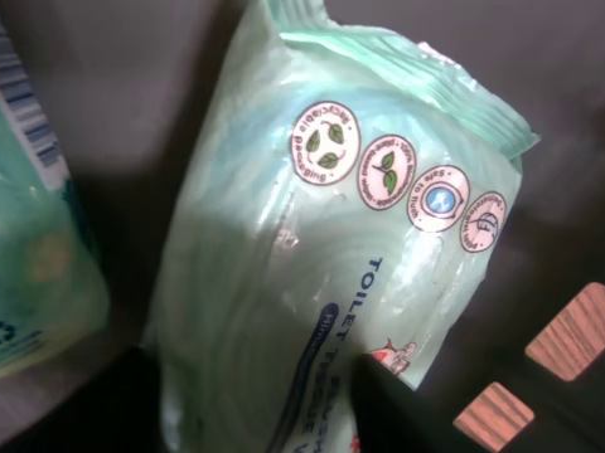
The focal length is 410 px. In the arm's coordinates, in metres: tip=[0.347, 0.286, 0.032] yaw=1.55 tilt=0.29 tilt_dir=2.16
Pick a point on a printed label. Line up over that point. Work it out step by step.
Printed label: pixel (324, 140)
Where the gripper would land: (248, 372)
Gap right in the image: about 0.011 m
Gap up in the image: about 0.053 m
Image right, in the arm's axes = (cos(yaw), sin(yaw)) = (cos(1.55), sin(1.55)) = (0.021, 1.000)
Image up, in the arm's axes = (-sin(yaw), cos(yaw)) = (-1.000, 0.021)
Move = gap right * image right + gap up * image up = 0.011 * (0.021, 1.000) + 0.053 * (-1.000, 0.021) = (-0.053, 0.012) m
New position = tip + move = (0.347, 0.286) + (-0.053, 0.012) = (0.294, 0.298) m
Distance to move = sqrt((-0.053)^2 + 0.012^2) = 0.054 m
Lined up to begin with (within 0.02 m)? 0.054 >= 0.02, so no
